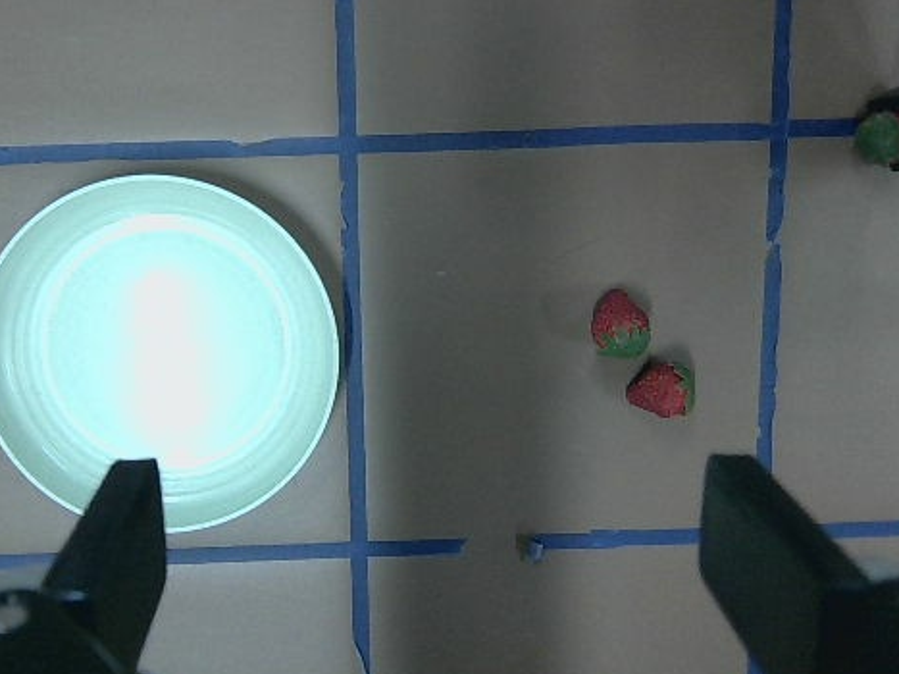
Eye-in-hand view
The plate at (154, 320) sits thirty-six centimetres from the gripper's fingertips.
